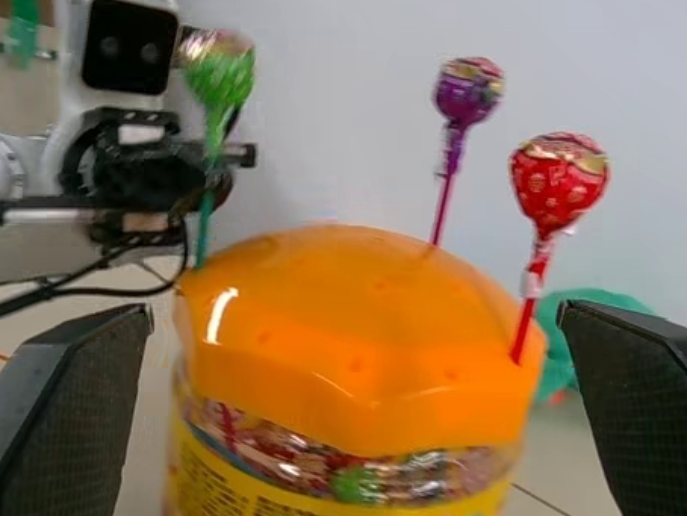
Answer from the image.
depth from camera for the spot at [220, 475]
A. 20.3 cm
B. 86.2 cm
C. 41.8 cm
A
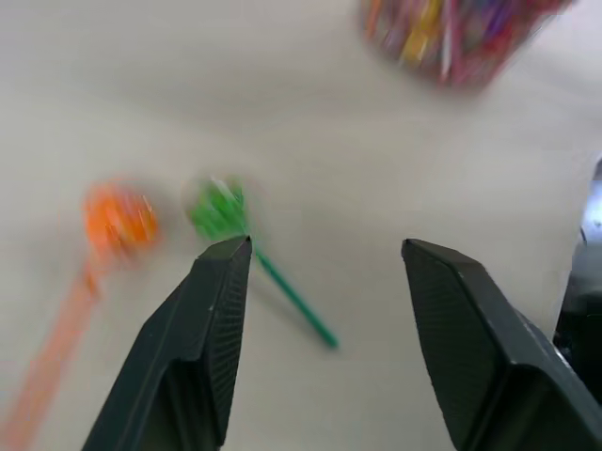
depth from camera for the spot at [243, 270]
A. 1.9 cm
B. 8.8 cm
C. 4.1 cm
B
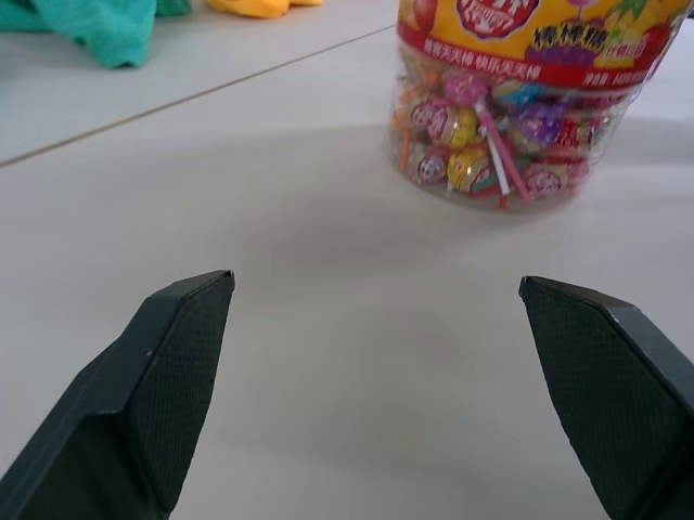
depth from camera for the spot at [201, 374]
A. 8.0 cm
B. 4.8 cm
A
